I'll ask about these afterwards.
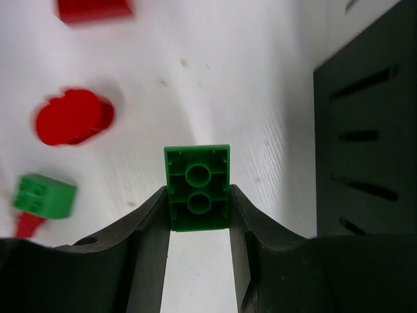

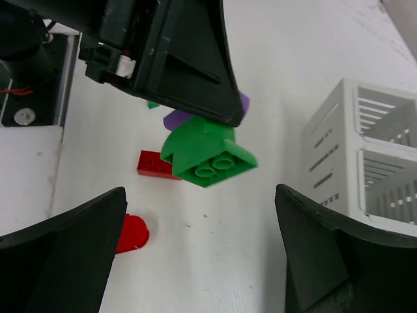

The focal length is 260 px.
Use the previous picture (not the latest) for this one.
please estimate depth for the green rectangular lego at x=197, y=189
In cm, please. 13.9 centimetres, roughly.
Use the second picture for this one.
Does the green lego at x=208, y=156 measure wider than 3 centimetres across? yes
